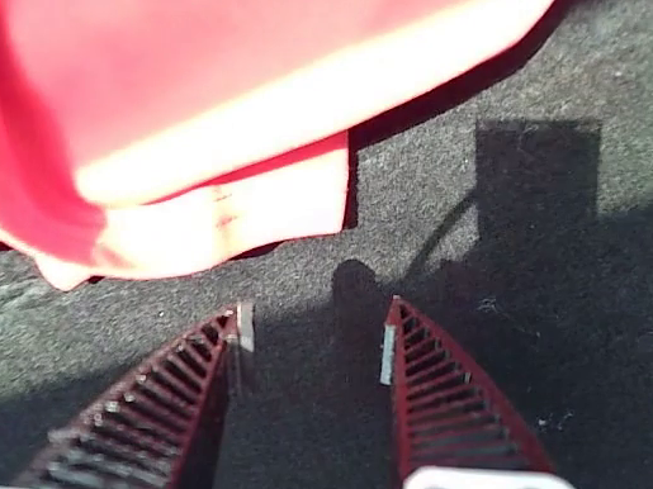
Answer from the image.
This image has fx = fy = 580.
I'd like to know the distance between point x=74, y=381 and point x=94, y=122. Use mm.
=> About 100 millimetres
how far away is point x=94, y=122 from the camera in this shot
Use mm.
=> About 166 millimetres
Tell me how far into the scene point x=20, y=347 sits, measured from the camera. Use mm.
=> About 202 millimetres
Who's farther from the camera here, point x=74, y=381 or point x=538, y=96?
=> Point x=74, y=381
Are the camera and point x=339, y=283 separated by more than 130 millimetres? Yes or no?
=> Yes
